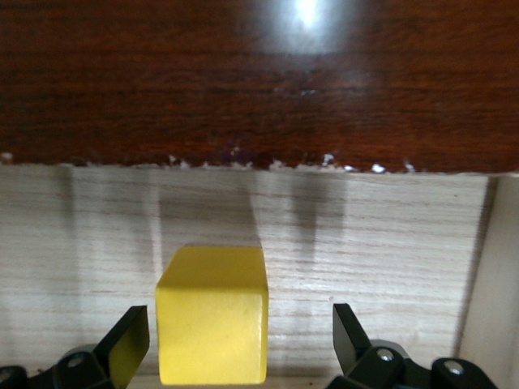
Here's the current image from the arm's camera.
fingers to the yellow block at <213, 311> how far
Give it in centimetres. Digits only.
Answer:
3.5
